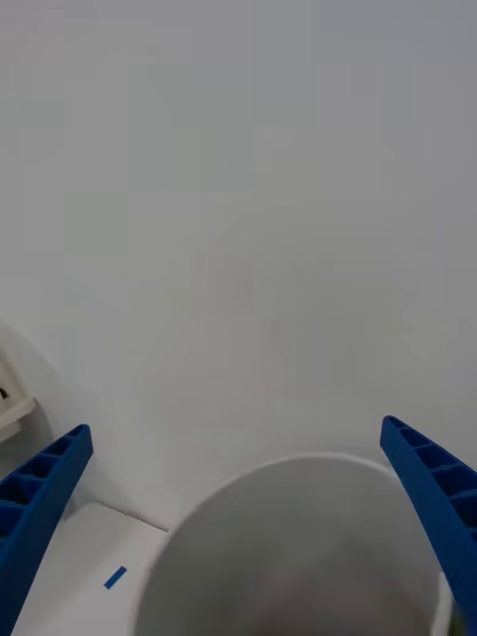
Would the spot at pixel column 120, row 438 be more than 80 cm from the camera in this shot? Write 1 for yes and 0 for no.
0

Which one is more distant from the lens: the spot at pixel column 56, row 284 or the spot at pixel column 157, row 97? Answer in a sentence.
The spot at pixel column 56, row 284 is the farther one.

What is the distance between the spot at pixel column 202, row 66 and the spot at pixel column 56, row 284, measured point to point? Tell me briefly.
Somewhere around 35.4 cm.

Give me the range from the camera to the spot at pixel column 286, row 268. Tell me briefly.
Depth: 30.7 cm.

How far off is the spot at pixel column 375, row 166 from whoever took this picture? Tell me briefly.
Roughly 24.4 cm from the viewpoint.

